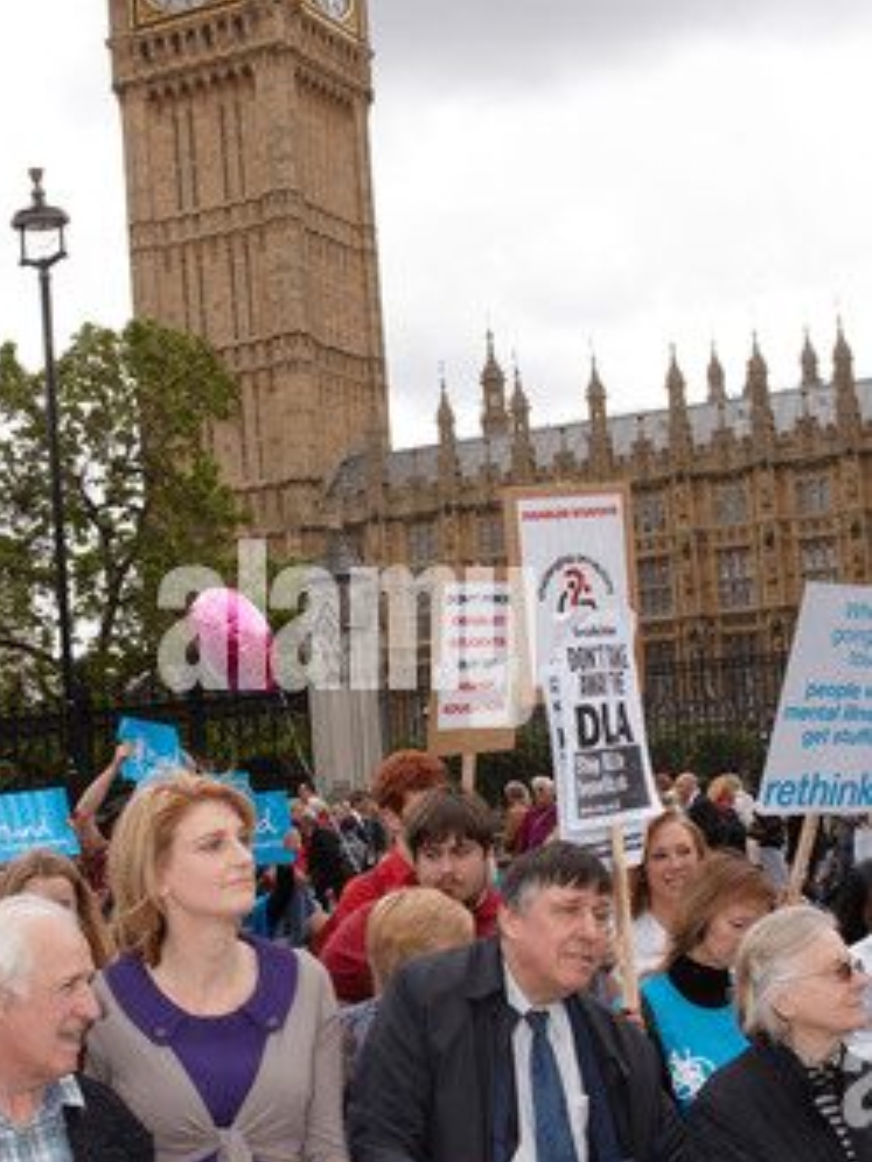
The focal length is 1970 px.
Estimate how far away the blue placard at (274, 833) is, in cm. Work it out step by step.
Opposite edges: (267, 791), (275, 865)
Physical span ~ 34.8 cm
Span in pixels = sqrt((275 - 267)**2 + (865 - 791)**2) = 74 px
Distance = focal length * physical span / span in pixels = 1970 * 34.8 / 74 = 926.4 cm
